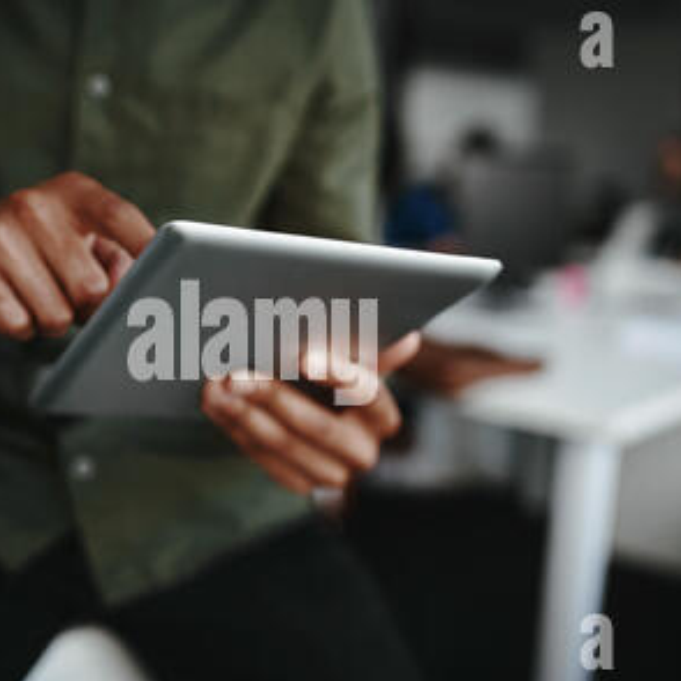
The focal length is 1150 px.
How far off is the digital tablet at pixel (244, 316) from whoever took this picture? Use millimetres. Just the number.
586
How far off is the spot at (103, 154) from whoever took this picture? Use millimetres. Just the number.
737
How far off is the spot at (17, 614) from whoever took this picture? Use millimetres. Just the number.
733
How far off is the spot at (128, 559) from whoever took this picture? Use millimetres. Just the number.
751
